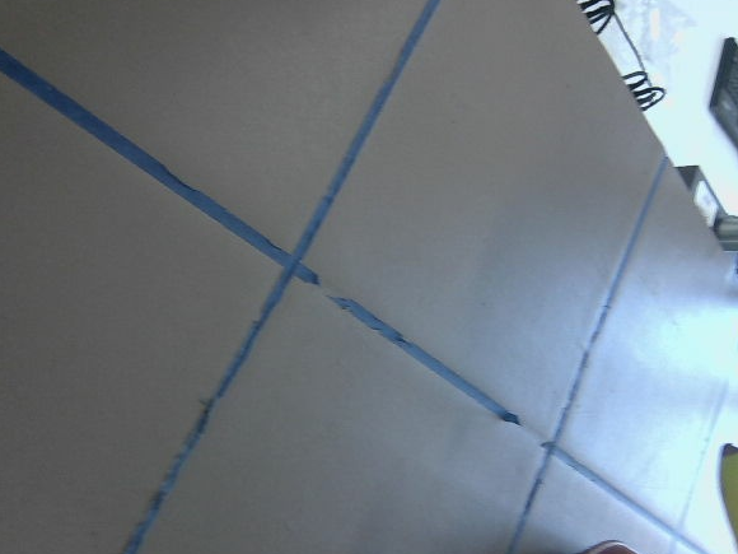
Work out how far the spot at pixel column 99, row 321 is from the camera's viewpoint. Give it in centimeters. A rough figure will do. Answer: 34 cm
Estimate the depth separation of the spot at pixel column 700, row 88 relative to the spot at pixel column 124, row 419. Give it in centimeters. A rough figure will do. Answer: 65 cm
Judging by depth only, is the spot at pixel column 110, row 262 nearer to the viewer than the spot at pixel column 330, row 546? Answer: Yes
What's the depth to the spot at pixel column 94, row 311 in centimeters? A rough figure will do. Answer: 34 cm
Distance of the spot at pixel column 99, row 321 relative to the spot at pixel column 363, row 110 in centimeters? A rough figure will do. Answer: 24 cm
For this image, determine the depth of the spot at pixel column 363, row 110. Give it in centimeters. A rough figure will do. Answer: 45 cm
